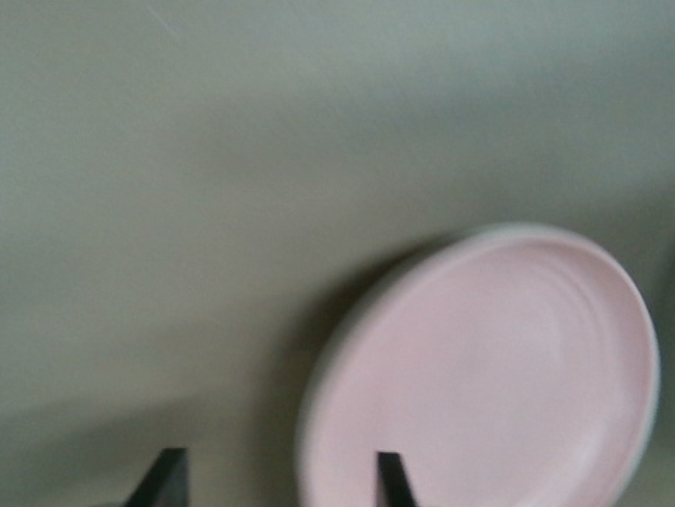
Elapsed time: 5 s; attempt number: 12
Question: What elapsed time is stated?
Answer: The stated elapsed time is 5 s.

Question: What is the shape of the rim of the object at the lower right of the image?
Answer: The rim of the object is round.

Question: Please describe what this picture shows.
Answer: The picture shows a slightly blurry view of a pink plate with a pale rim on a plain greyish surface, with the dark tips of a gripper visible at the bottom edge.

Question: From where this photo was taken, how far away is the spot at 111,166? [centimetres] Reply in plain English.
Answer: The spot at 111,166 is at a depth of 20.7 centimeters.

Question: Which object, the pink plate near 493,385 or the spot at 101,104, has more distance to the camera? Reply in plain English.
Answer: Checking the pink plate near 493,385 against the spot at 101,104, the farther from the camera turns out to be the pink plate near 493,385.

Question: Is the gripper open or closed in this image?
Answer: The gripper is open, as there is a clear gap between its two fingers.

